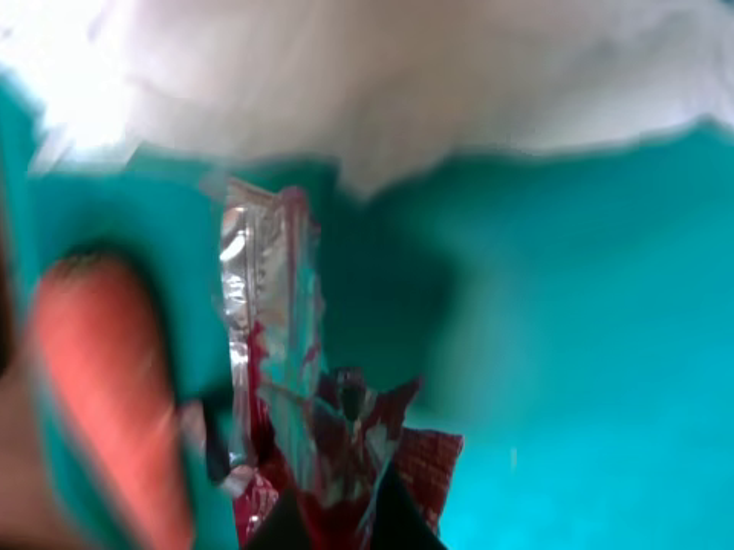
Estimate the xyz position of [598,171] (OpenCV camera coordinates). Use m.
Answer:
(0.047, -0.021, 0.103)

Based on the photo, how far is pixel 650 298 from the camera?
11.5 centimetres

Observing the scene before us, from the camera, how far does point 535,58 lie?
0.09m

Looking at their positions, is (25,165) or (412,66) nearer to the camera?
(412,66)

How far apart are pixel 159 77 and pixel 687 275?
12.4cm

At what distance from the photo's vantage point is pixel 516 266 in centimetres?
11.6

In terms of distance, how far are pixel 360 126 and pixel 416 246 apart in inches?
1.21

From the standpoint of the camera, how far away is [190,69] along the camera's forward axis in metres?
0.11

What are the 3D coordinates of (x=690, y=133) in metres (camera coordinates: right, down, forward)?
(0.062, -0.027, 0.097)

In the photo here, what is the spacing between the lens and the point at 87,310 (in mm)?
123

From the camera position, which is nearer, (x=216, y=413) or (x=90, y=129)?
(x=90, y=129)

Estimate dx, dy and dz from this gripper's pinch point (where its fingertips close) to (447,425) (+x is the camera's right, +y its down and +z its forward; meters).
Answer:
(0.028, 0.009, 0.048)

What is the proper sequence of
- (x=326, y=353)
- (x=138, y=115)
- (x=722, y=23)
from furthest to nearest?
(x=326, y=353)
(x=138, y=115)
(x=722, y=23)

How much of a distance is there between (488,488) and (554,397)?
1.60 inches

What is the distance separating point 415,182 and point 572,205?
34 millimetres

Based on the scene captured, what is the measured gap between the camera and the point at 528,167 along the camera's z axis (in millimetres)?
105

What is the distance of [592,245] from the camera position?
11.1 centimetres

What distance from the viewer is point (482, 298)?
12.2cm

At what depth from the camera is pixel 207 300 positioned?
0.445 feet

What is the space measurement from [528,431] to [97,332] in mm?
119

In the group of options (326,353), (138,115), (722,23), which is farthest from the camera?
(326,353)

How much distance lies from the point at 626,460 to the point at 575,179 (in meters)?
0.08

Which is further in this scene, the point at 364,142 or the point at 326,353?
the point at 326,353

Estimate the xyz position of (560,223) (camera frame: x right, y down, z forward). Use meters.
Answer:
(0.042, -0.011, 0.109)

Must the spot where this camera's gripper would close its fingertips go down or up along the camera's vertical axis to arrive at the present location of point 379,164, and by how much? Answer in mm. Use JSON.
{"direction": "up", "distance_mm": 58}

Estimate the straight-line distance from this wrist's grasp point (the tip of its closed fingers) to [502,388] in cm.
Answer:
5.7

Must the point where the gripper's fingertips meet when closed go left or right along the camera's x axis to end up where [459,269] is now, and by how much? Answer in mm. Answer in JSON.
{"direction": "right", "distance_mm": 27}
